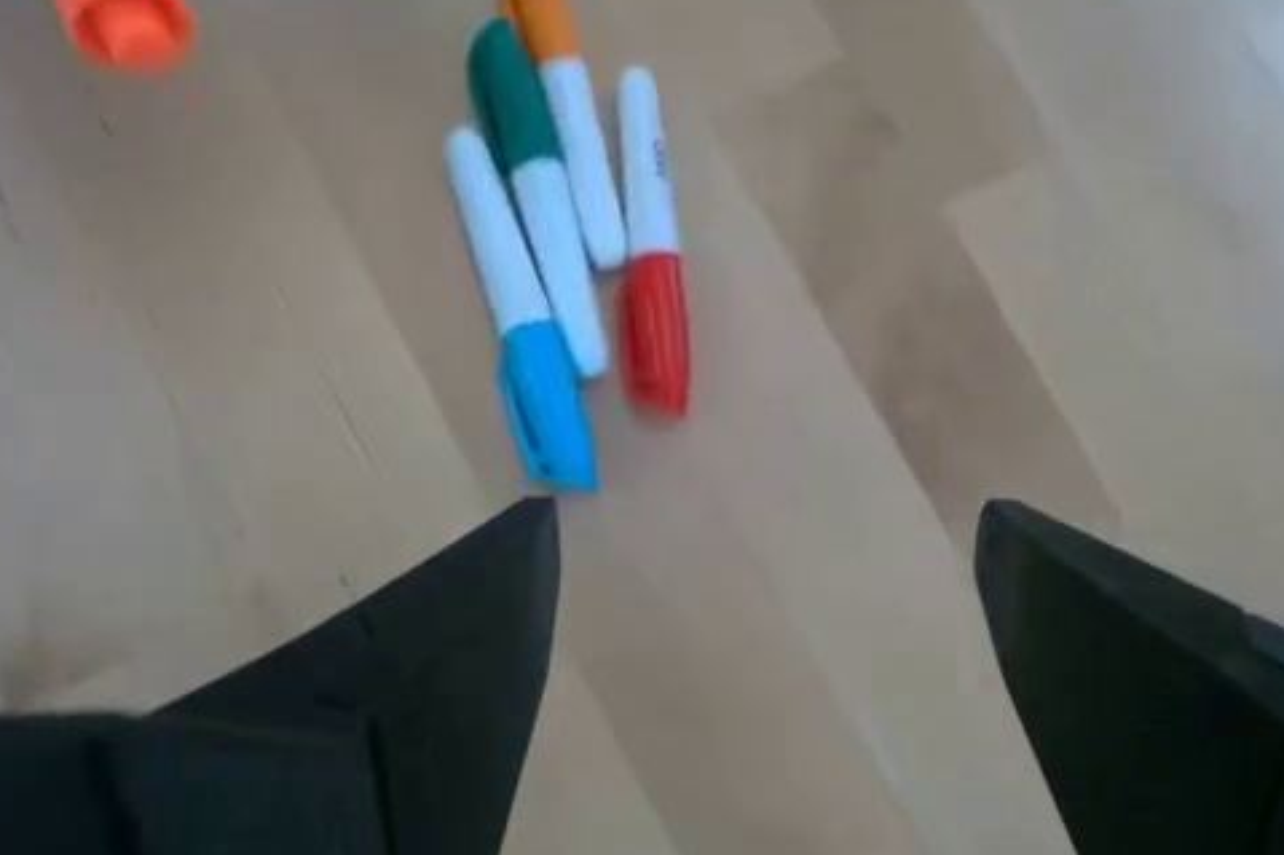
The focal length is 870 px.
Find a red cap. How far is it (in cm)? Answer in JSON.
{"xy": [655, 306], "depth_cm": 19.8}
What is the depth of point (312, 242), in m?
0.193
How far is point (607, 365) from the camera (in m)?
0.203
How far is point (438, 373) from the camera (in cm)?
19.3
